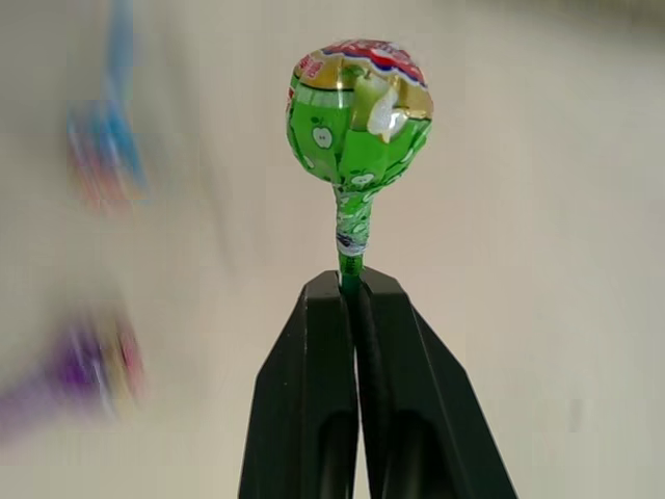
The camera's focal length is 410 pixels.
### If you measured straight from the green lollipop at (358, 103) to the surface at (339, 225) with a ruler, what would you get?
About 2.5 centimeters.

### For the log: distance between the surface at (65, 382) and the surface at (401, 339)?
About 13.1 centimeters.

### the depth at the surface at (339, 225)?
About 8.7 centimeters.

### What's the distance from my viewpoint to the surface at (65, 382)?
About 14.2 centimeters.

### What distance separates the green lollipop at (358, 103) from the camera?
About 7.4 centimeters.

